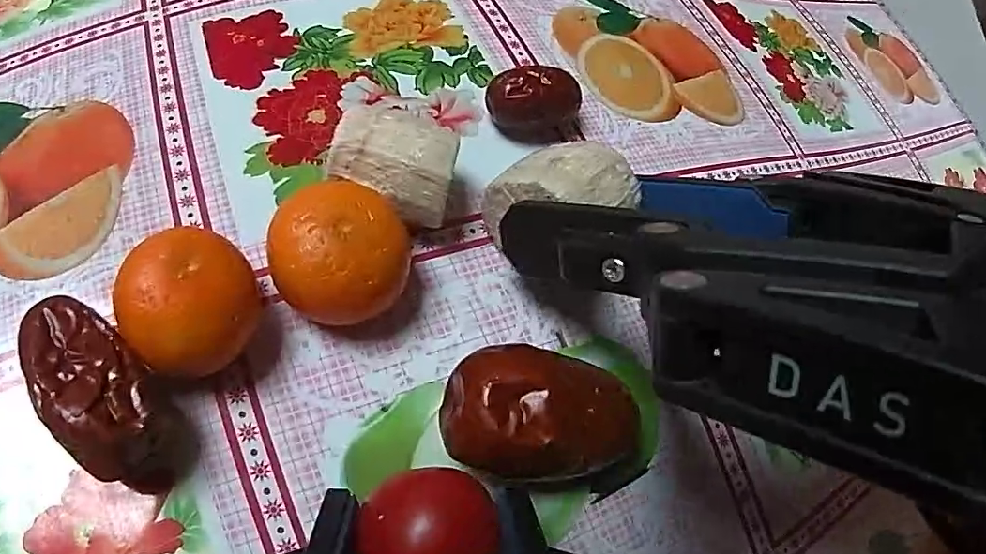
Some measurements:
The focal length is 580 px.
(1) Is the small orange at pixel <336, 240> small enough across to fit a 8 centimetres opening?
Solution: Yes.
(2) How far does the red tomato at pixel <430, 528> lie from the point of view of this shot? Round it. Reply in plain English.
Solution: Measured from the camera, the red tomato at pixel <430, 528> is 11 centimetres away.
